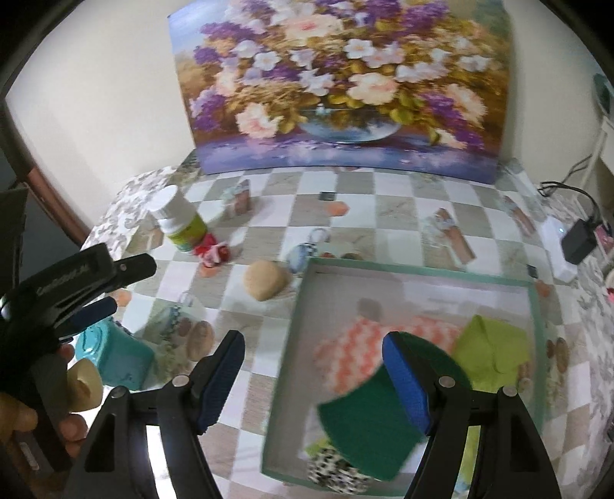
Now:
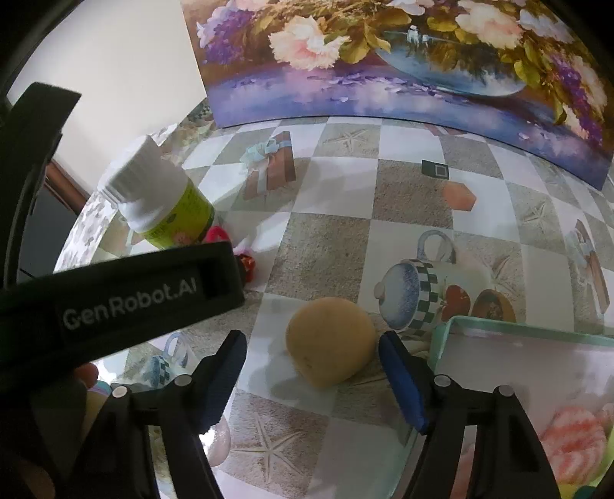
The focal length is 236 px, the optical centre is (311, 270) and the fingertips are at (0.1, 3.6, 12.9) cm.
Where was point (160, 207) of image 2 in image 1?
[183, 222]
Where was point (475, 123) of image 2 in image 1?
[365, 160]
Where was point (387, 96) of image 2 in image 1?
[307, 152]
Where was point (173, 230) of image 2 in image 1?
[188, 235]
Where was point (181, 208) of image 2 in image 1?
[193, 223]
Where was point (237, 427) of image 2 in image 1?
[216, 328]
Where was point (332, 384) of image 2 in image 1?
[264, 300]
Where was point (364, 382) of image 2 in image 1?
[280, 298]
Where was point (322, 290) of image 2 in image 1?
[261, 260]
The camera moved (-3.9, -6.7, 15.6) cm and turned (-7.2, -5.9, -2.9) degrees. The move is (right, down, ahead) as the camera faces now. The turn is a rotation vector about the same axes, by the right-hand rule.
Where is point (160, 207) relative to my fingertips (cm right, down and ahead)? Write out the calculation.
Match in image 1: (183, 222)
Lens distortion: significant, but it mostly cancels in the depth
Corrected for the turn = (183, 222) rotated by (7.2, 5.9, 2.9) degrees = (212, 187)
Disparity in x = 212 − 160 = 52 px
Pixels from centre = 212 − 311 = -99 px
Depth = (focal length × move right − pixels from centre × move ahead) / disparity = (236 × (-3.9) − (-99) × 15.6) / 52 = (-920.4 − (-1544.4)) / 52 = 624 / 52 = 12.0 cm
Right of the camera ≈ -9.3 cm
Down from the camera ≈ -3.8 cm
From the fingertips = (right, down, depth) − fingertips = (-9.3, -3.8, 12.0) − (0.1, 3.6, 12.9) = (-9.4, -7.4, -0.9) cm
Would closing now pinch that exact spot? no
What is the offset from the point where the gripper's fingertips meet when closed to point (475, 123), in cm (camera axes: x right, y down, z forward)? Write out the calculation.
Match in image 1: (365, 160)
Lens distortion: too large to triangulate
Estimated depth ≈ 17.3 cm
Right of the camera ≈ 18.0 cm
Down from the camera ≈ -16.1 cm
From the fingertips = (right, down, depth) − fingertips = (18.0, -16.1, 17.3) − (0.1, 3.6, 12.9) = (17.9, -19.7, 4.4) cm
Would closing now pinch that exact spot? no
